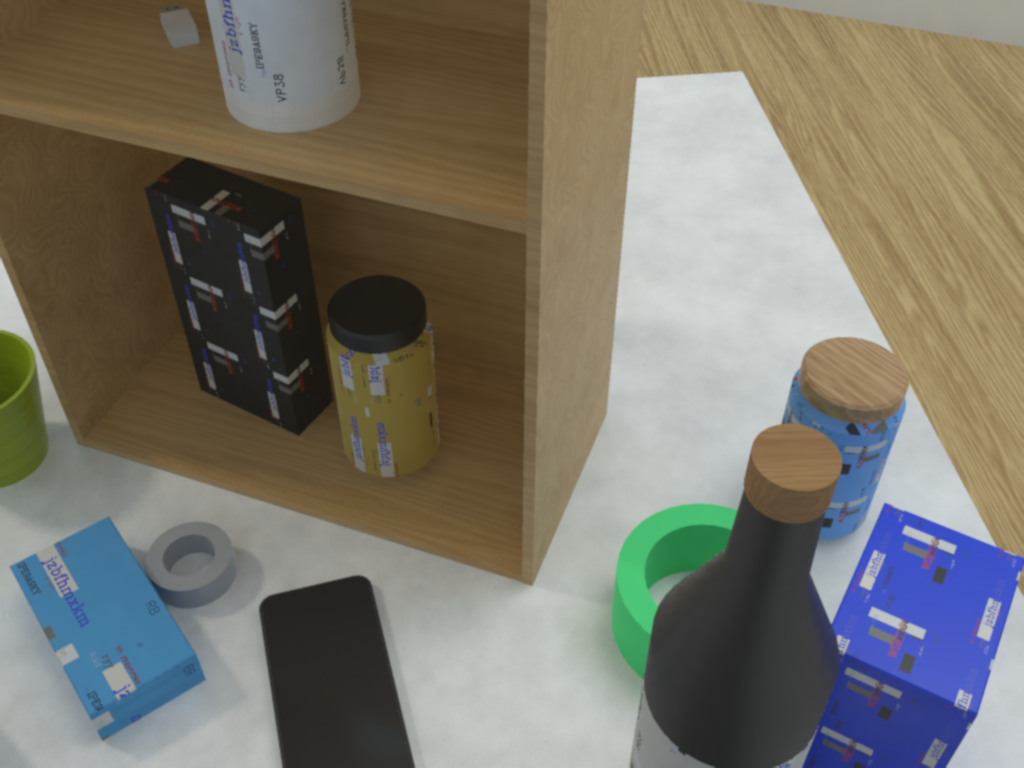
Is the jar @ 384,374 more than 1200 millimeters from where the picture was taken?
no
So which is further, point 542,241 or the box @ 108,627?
box @ 108,627
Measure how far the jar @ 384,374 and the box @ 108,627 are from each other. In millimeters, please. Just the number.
216
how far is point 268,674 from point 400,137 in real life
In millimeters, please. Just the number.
317
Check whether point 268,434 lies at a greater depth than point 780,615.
yes
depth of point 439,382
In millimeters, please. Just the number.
811
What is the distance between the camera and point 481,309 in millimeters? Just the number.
772
